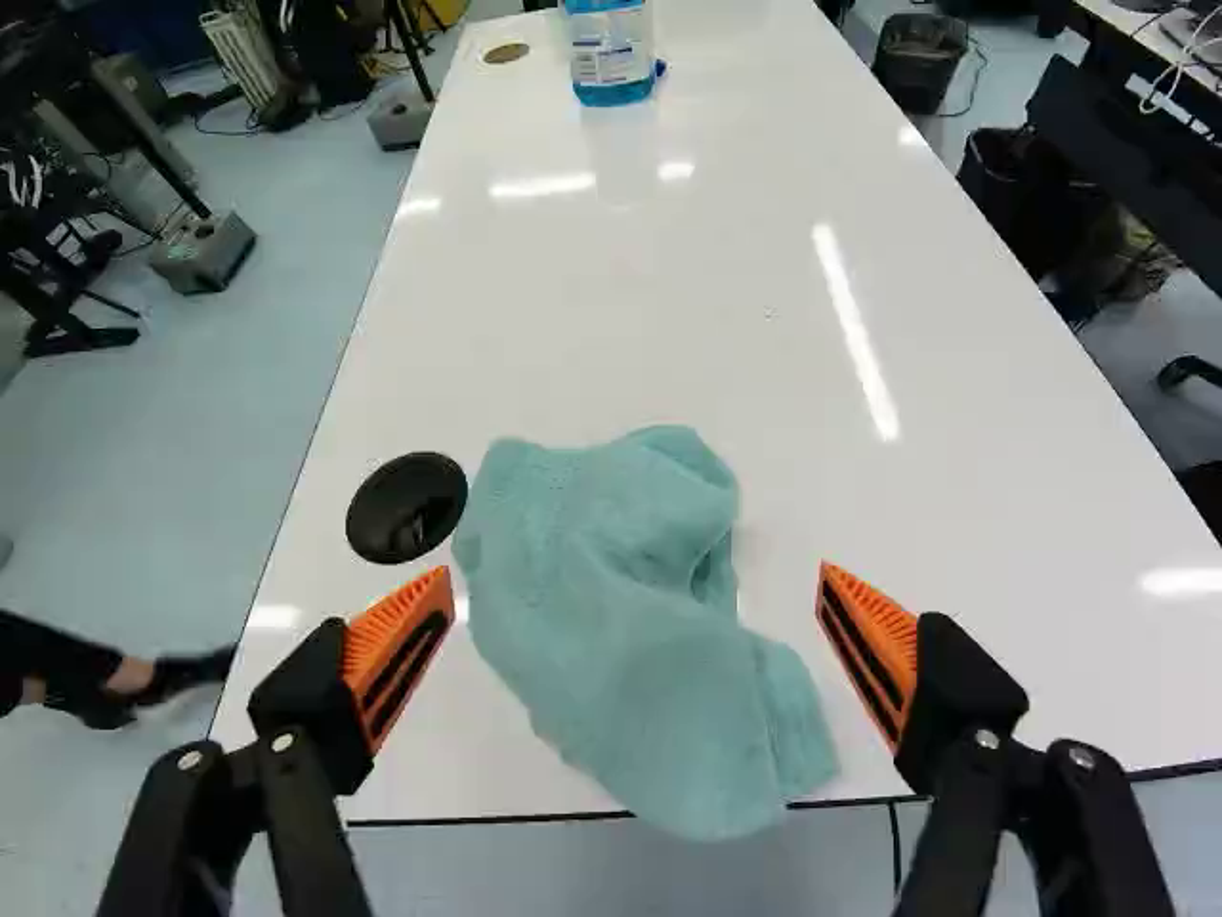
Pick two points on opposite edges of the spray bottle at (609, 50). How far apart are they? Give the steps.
True span ≈ 10.4 cm
Edge pixels: (570, 55), (653, 45)
Span in pixels = √((653 - 570)² + (55 - 45)²) = 84 px
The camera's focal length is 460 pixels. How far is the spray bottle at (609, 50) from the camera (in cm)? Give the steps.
Distance from the camera = focal length · true span / span in pixels = 460 · 10.4 / 84 = 57.0 cm
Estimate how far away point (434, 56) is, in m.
2.824
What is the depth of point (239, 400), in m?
1.516
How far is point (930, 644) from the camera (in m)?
0.115
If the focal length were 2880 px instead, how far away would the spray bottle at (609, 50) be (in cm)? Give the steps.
Distance from the camera = focal length · true span / span in pixels = 2880 · 10.4 / 84 = 356.6 cm
